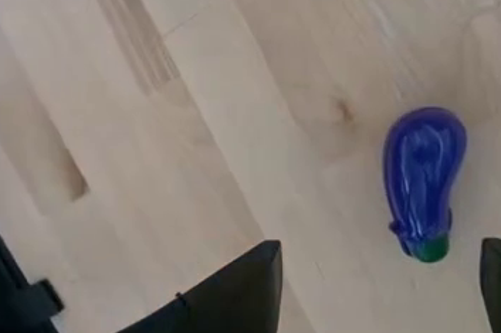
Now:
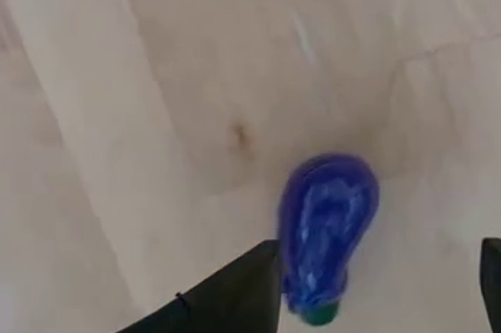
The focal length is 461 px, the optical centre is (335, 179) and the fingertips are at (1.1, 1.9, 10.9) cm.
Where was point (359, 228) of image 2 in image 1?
[451, 170]
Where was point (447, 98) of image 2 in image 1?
out of view
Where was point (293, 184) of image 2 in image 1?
[389, 141]
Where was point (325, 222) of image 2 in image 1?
[421, 166]
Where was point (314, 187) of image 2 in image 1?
[407, 139]
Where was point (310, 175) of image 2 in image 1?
[401, 129]
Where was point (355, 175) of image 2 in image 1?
[442, 121]
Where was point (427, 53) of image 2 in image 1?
[491, 7]
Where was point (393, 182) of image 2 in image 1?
[482, 126]
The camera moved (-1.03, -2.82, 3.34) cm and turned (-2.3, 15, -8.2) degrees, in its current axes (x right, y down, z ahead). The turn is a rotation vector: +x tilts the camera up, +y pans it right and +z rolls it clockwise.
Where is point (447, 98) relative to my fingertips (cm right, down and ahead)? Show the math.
Same point in image 1: out of view, so can't triangulate
Depth ~ 17.7 cm
Right of the camera = (x - centre x) * depth / focal length = (447 - 335) * 17.7 / 461 = 4.3 cm
Down from the camera = (y - centre y) * depth / focal length = (98 - 179) * 17.7 / 461 = -3.1 cm
Offset = (right, down, depth) - fingertips = (4.3, -3.1, 17.7) - (1.1, 1.9, 10.9) = (3.2, -5.0, 6.8) cm
Between the fingers? no
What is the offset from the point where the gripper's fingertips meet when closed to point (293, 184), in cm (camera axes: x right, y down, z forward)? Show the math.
Same point in image 1: (389, 141)
Lens distortion: small
With the camera's turn undone = (389, 141) rotated by (2.3, -15, 8.2) degrees = (274, 122)
Disparity in y = 122 - 184 = -62 px
Pixels from centre = 122 - 179 = -57 px
Depth = (focal length * move down - pixels from centre * move ahead) / disparity = (461 * (-2.82) - (-57) * 3.34) / (-62) = (-1300.02 - (-190.38)) / (-62) = -1109.64 / (-62) = 17.9 cm
Right of the camera = (x - centre x) * depth / focal length = (293 - 335) * 17.9 / 461 = -1.6 cm
Down from the camera = (y - centre y) * depth / focal length = (184 - 179) * 17.9 / 461 = 0.2 cm
Offset = (right, down, depth) - fingertips = (-1.6, 0.2, 17.9) - (1.1, 1.9, 10.9) = (-2.7, -1.7, 7.0) cm
Between the fingers? no
